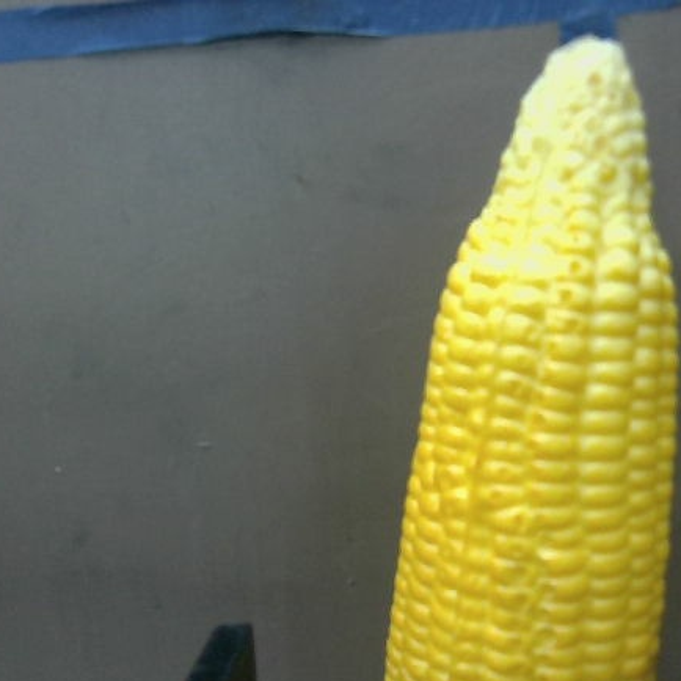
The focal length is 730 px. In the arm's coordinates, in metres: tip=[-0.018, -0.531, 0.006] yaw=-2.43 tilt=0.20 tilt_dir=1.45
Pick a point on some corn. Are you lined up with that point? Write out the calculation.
Corn: pixel (529, 597)
Going straight down, the gripper lands at: (469, 620)
Error right in the image ≈ 0.013 m
Error up in the image ≈ 0.034 m
Image right, in the arm's axes = (cos(yaw), sin(yaw)) = (cos(-2.43), sin(-2.43)) = (-0.757, -0.653)
Image up, in the arm's axes = (-sin(yaw), cos(yaw)) = (0.653, -0.757)
Move = error right × image right + error up × image up = 0.013 × (-0.757, -0.653) + 0.034 × (0.653, -0.757) = (0.012, -0.034) m
New position = tip + move = (-0.018, -0.531) + (0.012, -0.034) = (-0.006, -0.565) m
Length of the move = √(0.012² + (-0.034)²) = 0.036 m
Lined up (within 0.02 m)? 0.036 ≥ 0.02, so no
